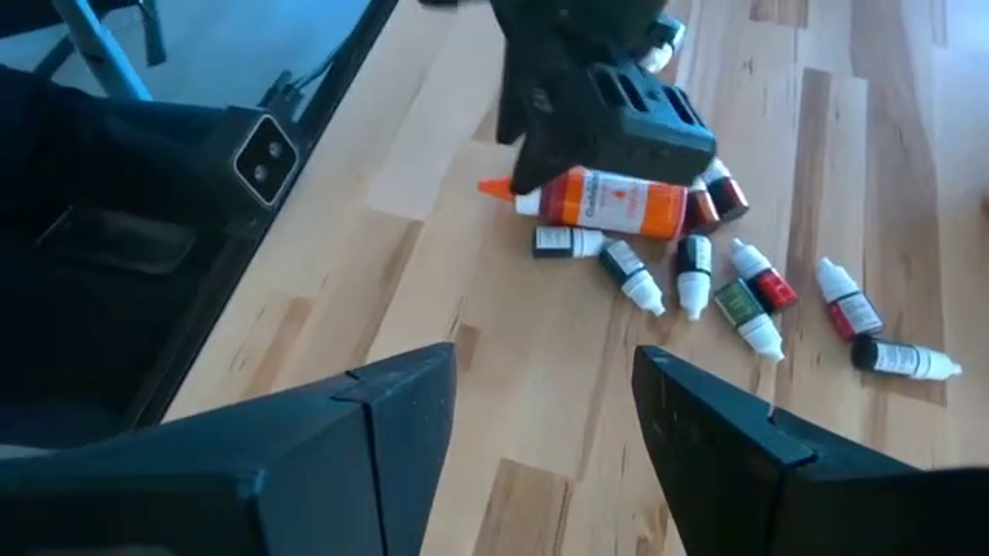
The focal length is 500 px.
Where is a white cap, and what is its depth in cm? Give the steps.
Location: (761, 332)
Opposite edges: (750, 320), (783, 359)
Size in the image = sqrt((783 - 750)**2 + (359 - 320)**2) = 51 px
Real size ~ 2.7 cm
Depth = focal length * real size / size in the image = 500 * 2.7 / 51 = 26.5 cm
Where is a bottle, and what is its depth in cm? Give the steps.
Location: (589, 200)
Opposite edges: (479, 183), (683, 212)
Size in the image = sqrt((683 - 479)**2 + (212 - 183)**2) = 206 px
Real size ~ 12.0 cm
Depth = focal length * real size / size in the image = 500 * 12.0 / 206 = 29.1 cm
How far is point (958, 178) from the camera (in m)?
0.32
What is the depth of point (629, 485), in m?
0.25
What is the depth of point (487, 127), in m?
0.35
